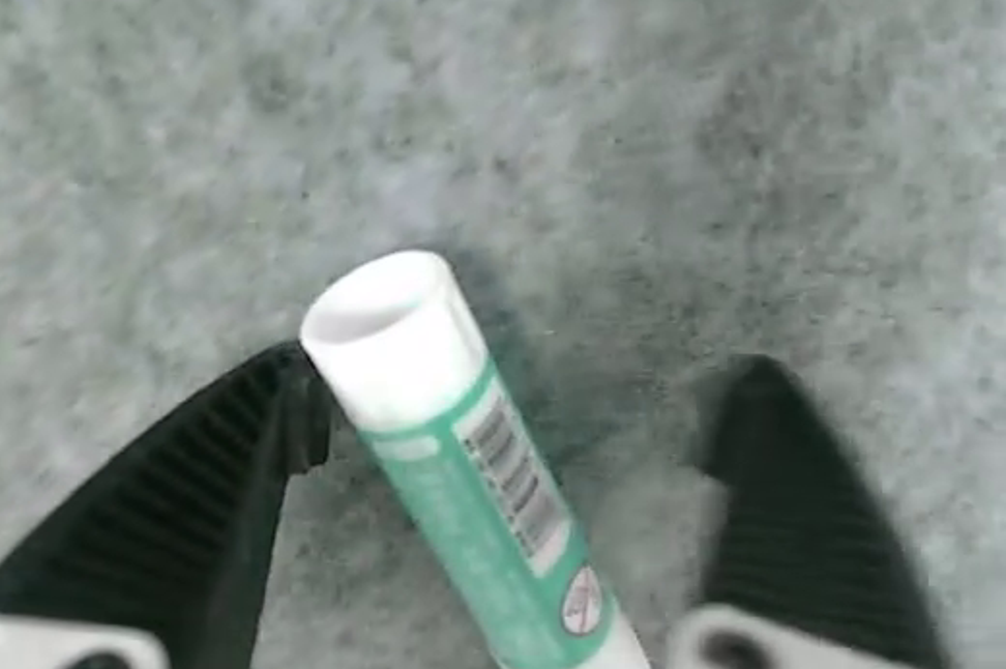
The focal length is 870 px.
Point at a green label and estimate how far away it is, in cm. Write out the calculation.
Position in the image: (471, 476)
Edges: (443, 563), (561, 496)
Size in the image = √((561 - 443)² + (563 - 496)²) = 136 px
Actual size ≈ 1.8 cm
Depth = focal length × actual size / size in the image = 870 × 1.8 / 136 = 11.5 cm
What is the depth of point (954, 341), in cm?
13.4
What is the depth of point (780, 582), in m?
0.084
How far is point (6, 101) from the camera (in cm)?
9.9
